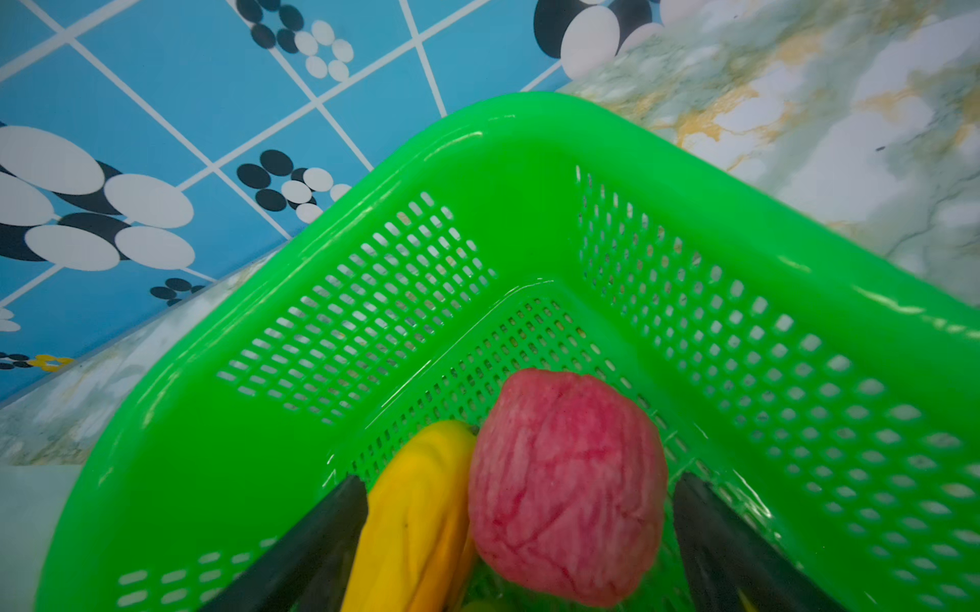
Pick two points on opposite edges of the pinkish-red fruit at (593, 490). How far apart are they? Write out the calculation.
Real size ≈ 6.2 cm
Edge pixels: (471, 468), (663, 504)
Size in the image = √((663 - 471)² + (504 - 468)²) = 195 px
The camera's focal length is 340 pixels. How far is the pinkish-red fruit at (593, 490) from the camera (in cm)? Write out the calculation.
Distance = focal length · real size / size in the image = 340 · 6.2 / 195 = 10.8 cm
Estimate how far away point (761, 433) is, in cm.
13.2
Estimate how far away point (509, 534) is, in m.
0.105
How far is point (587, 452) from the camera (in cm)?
10.6
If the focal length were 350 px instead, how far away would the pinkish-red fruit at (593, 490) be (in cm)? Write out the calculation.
Distance = focal length · real size / size in the image = 350 · 6.2 / 195 = 11.1 cm
